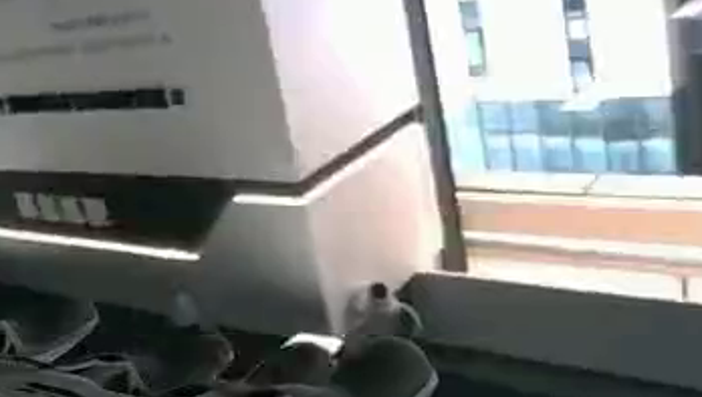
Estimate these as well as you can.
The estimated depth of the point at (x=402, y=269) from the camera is 3.7 m.
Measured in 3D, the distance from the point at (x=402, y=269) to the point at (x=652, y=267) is 1.0 m.
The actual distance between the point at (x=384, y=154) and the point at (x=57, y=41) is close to 1.4 m.
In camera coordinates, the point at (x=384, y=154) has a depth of 3.6 m.
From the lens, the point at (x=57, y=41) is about 3.3 m away.
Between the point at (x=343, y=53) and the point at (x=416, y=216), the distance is 0.8 m.
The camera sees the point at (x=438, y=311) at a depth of 3.6 m.
